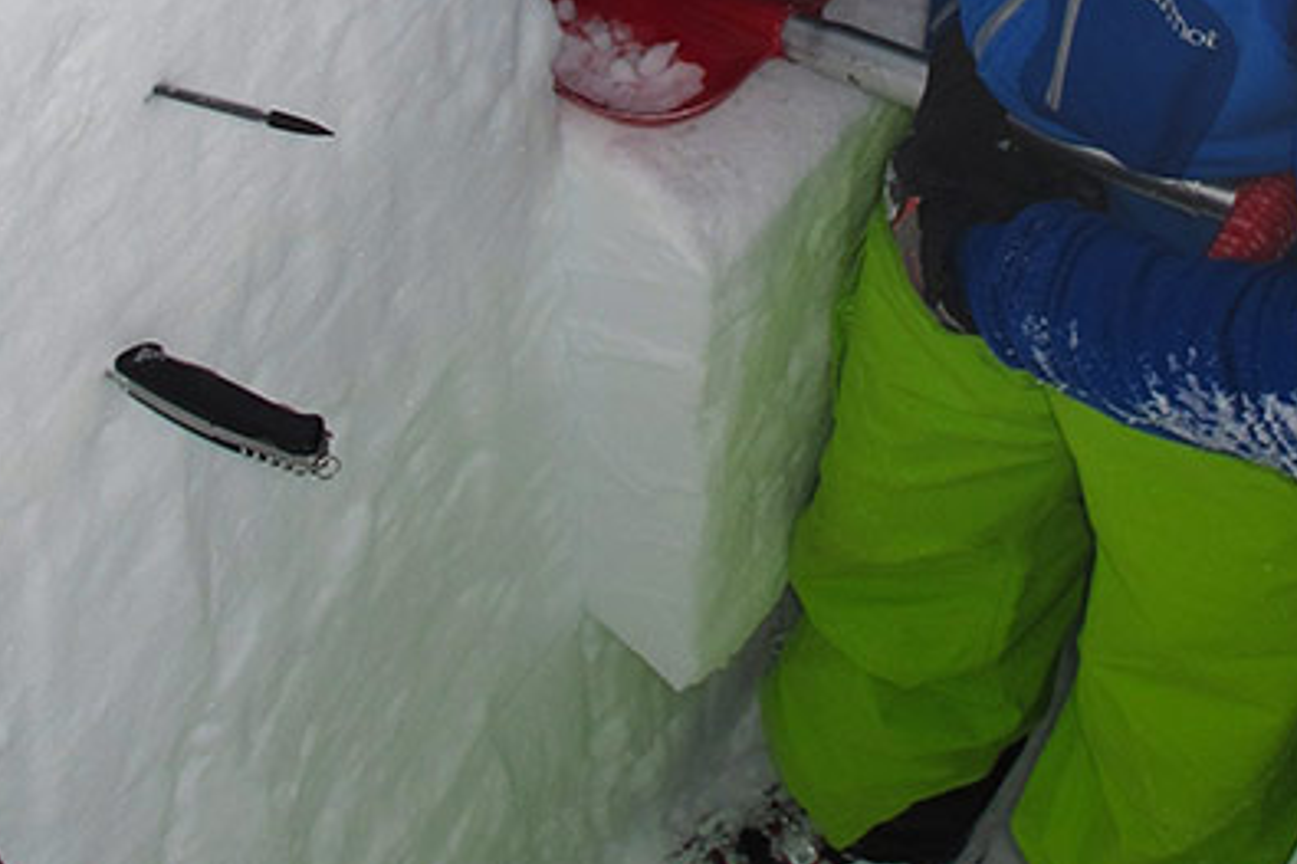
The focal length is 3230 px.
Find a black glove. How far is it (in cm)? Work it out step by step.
Position in the image: (967, 175)
Edges: (944, 323), (967, 41)
Apparent span = sqrt((967 - 944)**2 + (323 - 41)**2) = 283 px
Real span ~ 20.5 cm
Distance = focal length * real span / apparent span = 3230 * 20.5 / 283 = 234.0 cm
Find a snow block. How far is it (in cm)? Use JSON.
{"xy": [714, 330], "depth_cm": 237.0}
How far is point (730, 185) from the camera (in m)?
2.339
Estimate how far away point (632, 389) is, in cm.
244.6
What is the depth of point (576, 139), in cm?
233.6
